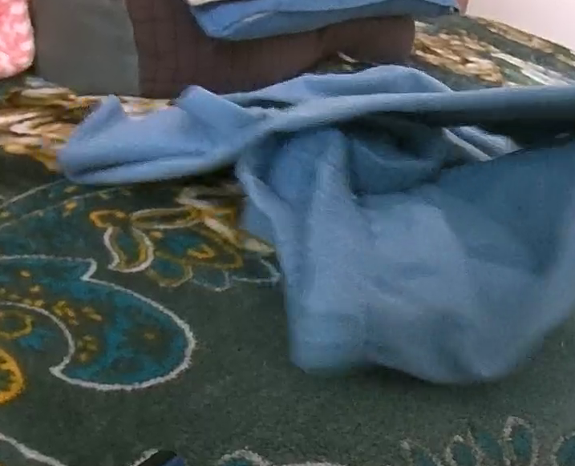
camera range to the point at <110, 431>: 0.156m.
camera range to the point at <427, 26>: 1.037m.
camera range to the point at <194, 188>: 0.310m.
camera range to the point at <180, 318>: 0.212m.
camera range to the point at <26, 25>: 0.443m.
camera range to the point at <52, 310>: 0.201m.
